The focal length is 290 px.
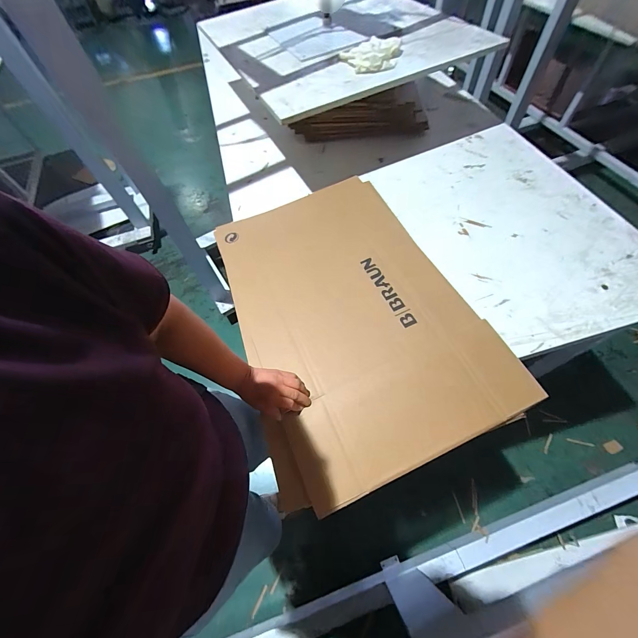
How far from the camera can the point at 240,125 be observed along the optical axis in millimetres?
1216

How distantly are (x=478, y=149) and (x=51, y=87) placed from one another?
183.3 cm

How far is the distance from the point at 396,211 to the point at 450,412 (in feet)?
2.21

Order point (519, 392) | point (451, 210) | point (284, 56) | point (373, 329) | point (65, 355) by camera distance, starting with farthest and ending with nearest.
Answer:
point (284, 56) > point (451, 210) > point (373, 329) > point (519, 392) > point (65, 355)

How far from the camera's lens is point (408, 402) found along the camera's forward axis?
1.865 ft

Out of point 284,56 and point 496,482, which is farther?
point 496,482

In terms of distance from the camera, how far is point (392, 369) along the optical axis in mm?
618

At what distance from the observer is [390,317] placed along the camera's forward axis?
680 millimetres

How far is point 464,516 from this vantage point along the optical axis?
42.15 inches

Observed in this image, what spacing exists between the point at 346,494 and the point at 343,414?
136 mm

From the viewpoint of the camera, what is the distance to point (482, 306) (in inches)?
29.08

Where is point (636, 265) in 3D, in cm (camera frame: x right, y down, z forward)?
(84.0, -14.0, 76.7)

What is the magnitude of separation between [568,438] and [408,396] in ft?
3.62

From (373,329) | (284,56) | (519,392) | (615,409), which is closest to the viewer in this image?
(519,392)

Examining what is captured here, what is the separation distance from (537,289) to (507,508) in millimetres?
838

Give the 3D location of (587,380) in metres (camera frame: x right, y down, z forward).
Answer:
(1.205, 0.276, 1.302)

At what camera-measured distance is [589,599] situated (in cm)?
38.1

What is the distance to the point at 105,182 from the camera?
168.9 cm

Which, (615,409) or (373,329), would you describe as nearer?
(373,329)

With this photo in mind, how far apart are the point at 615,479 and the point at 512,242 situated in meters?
0.83

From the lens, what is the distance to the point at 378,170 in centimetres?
107.0

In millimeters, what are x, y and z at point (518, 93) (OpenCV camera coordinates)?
(1103, -1244, 1600)
